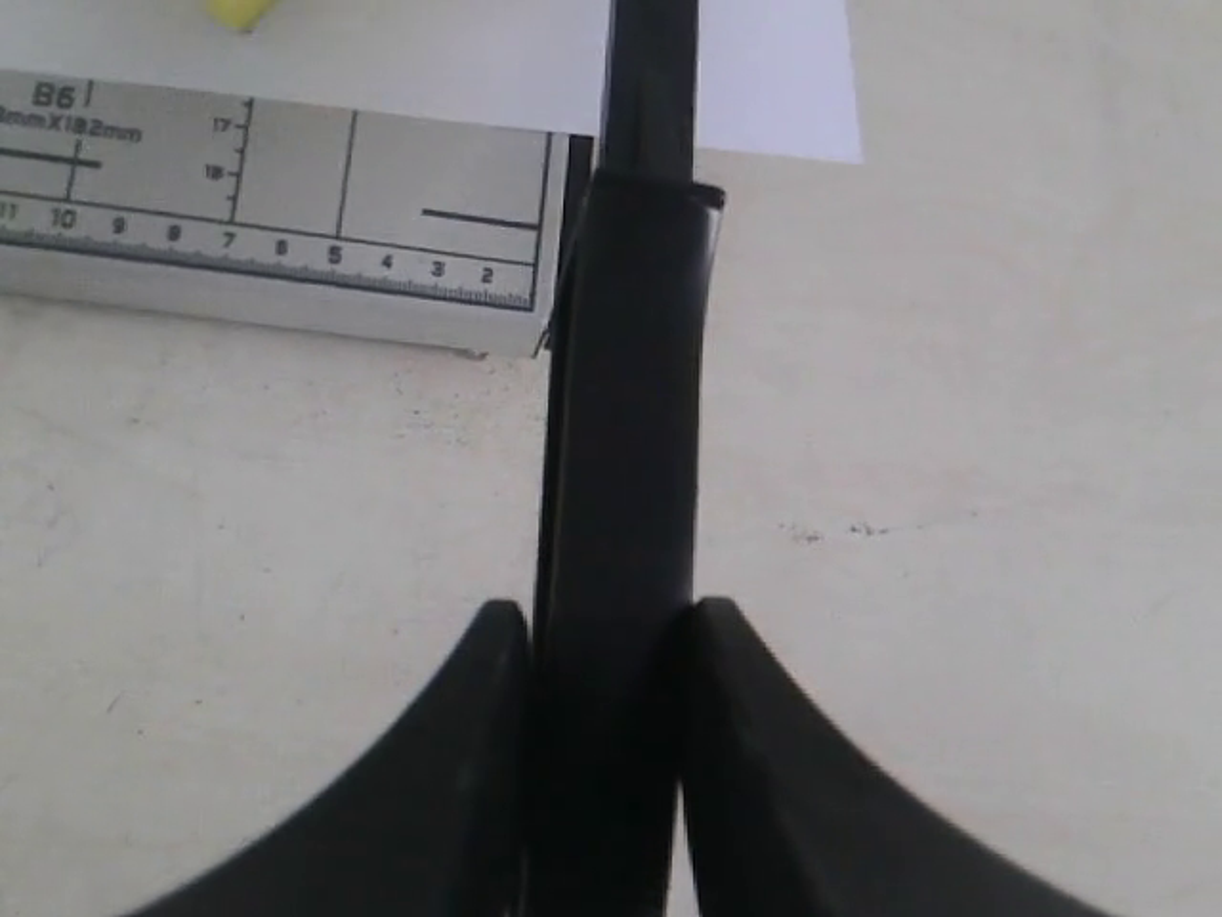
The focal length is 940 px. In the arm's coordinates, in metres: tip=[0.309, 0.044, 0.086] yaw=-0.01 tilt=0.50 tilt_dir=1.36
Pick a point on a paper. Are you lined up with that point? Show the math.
Paper: pixel (482, 62)
Spot straight below the gripper: (603, 668)
Gap right in the picture ≈ -0.019 m
Gap up in the picture ≈ 0.117 m
Picture right, in the arm's axes = (cos(yaw), sin(yaw)) = (cos(-0.01), sin(-0.01)) = (1.000, -0.010)
Picture up, in the arm's axes = (-sin(yaw), cos(yaw)) = (0.010, 1.000)
Move = gap right × picture right + gap up × picture up = -0.019 × (1.000, -0.010) + 0.117 × (0.010, 1.000) = (-0.018, 0.117) m
Goal = tip + move = (0.309, 0.044) + (-0.018, 0.117) = (0.291, 0.161) m
Distance to move = √((-0.018)² + 0.117²) = 0.118 m
Lined up (within 0.02 m)? 0.118 ≥ 0.02, so no
